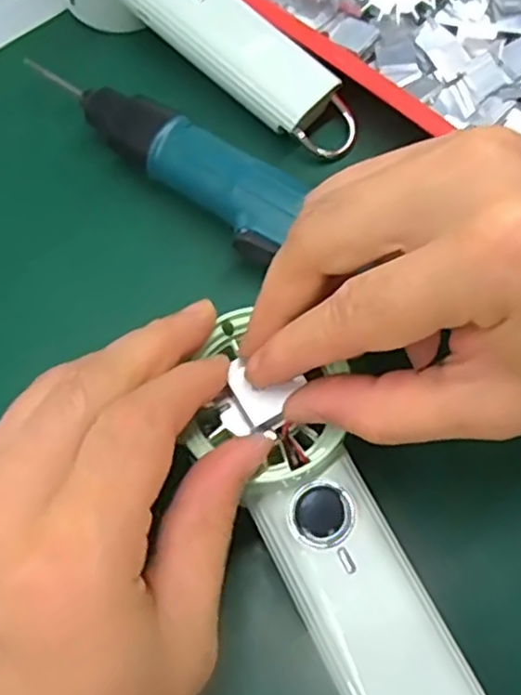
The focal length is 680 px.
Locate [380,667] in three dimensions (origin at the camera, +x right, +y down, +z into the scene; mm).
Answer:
(38, 102, 220)

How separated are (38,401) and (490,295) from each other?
12.5cm

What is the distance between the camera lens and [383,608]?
0.734 feet

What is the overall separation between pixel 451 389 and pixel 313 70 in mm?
205

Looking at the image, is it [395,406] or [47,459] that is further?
[395,406]

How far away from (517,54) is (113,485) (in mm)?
312

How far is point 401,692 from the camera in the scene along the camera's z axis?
21.7 cm

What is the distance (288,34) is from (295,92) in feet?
0.122

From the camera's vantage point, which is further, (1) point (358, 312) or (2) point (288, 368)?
(2) point (288, 368)

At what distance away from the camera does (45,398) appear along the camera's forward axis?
7.59 inches

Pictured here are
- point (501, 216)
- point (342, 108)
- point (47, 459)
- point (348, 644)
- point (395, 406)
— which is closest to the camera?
point (501, 216)

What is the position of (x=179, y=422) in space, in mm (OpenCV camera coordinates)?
(-23, 21, 194)

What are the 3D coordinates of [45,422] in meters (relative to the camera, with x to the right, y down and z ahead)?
(-0.058, 0.020, 0.185)

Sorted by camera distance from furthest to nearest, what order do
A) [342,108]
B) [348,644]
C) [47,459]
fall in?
[342,108] > [348,644] > [47,459]

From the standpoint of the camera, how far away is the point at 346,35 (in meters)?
0.349

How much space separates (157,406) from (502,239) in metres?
0.102

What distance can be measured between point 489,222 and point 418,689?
150 mm

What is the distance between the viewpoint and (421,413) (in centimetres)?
19.9

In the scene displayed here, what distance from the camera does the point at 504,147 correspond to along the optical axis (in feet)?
0.552

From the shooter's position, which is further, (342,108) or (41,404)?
(342,108)

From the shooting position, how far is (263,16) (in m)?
0.339

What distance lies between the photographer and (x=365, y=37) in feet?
1.129

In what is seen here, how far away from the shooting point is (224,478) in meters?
0.210
